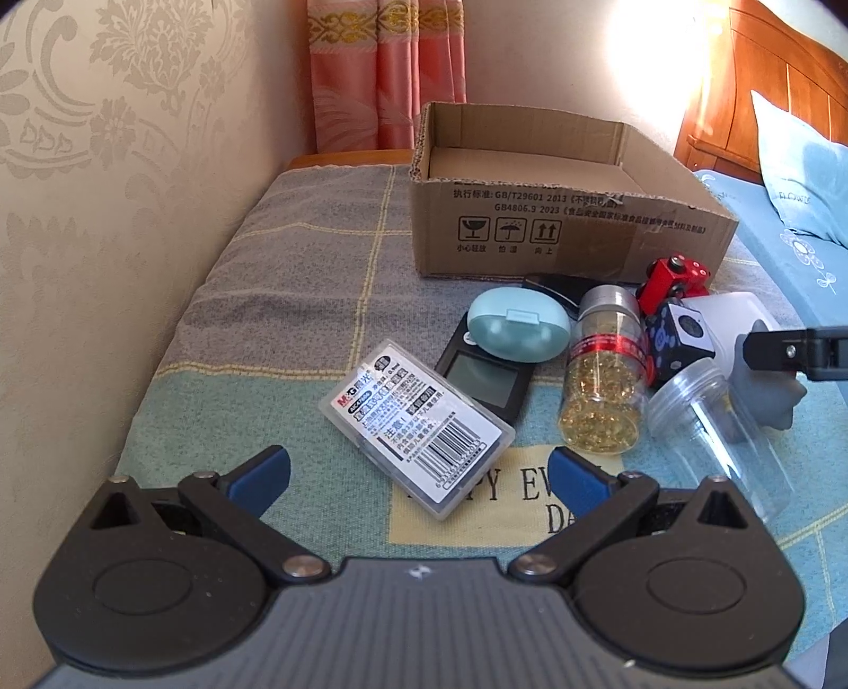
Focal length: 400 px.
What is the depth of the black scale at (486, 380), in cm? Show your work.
Physical size ≈ 5.4 cm
Edges: (448, 342), (525, 398)
Size in the image = √((525 - 448)² + (398 - 342)²) = 95 px
Depth = focal length × physical size / size in the image = 400 × 5.4 / 95 = 22.7 cm
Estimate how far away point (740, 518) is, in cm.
6.2
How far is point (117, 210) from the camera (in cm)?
18.8
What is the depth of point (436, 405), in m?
0.190
